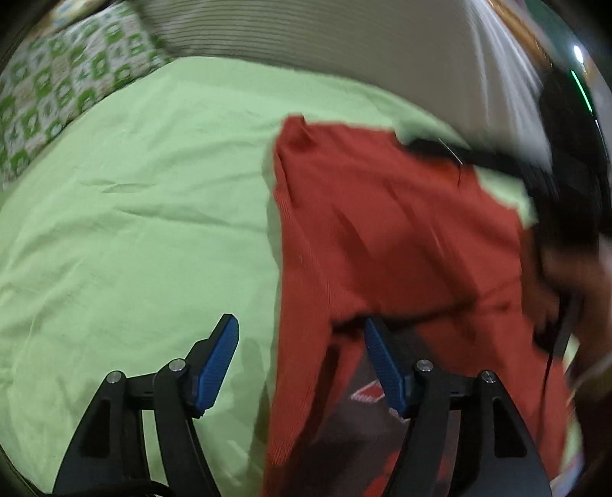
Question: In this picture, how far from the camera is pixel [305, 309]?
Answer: about 134 mm

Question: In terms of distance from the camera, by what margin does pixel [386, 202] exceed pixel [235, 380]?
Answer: about 63 mm

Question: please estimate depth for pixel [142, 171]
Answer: about 177 mm

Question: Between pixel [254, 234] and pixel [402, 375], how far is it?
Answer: about 139 mm

